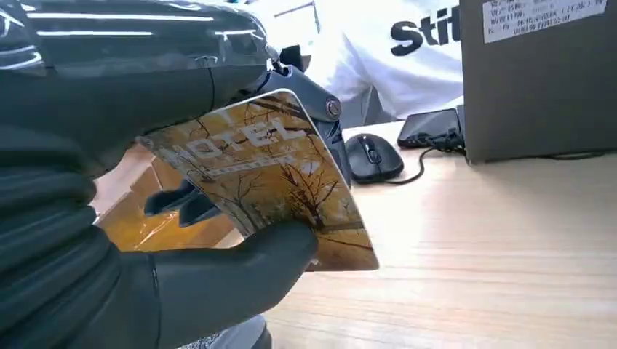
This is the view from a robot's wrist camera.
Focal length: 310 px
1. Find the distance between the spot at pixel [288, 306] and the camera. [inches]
8.2 in
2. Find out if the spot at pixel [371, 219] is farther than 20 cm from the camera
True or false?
true
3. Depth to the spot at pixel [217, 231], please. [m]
0.323 m
